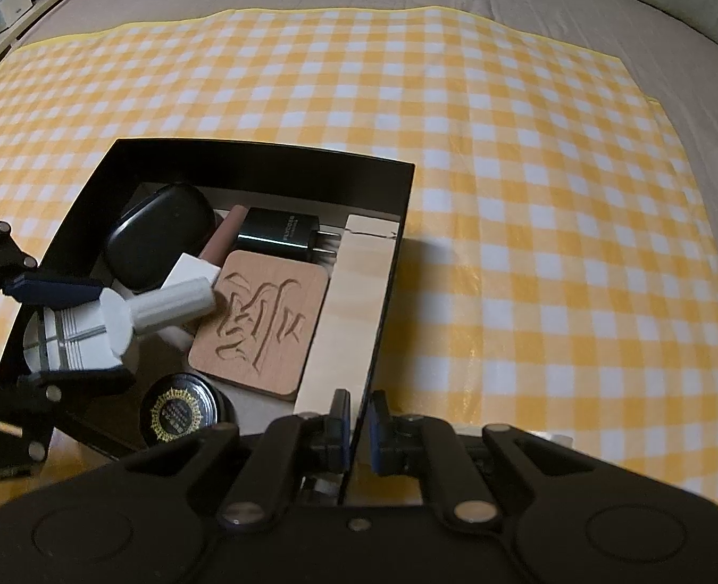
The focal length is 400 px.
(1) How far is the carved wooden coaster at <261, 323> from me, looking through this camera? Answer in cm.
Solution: 21.0 cm.
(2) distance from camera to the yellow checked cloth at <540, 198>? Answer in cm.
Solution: 27.0 cm.
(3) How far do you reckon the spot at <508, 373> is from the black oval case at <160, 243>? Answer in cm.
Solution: 22.6 cm.
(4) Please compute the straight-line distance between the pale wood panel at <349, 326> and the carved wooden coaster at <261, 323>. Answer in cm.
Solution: 4.8 cm.
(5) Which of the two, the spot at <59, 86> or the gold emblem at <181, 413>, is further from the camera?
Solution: The spot at <59, 86>.
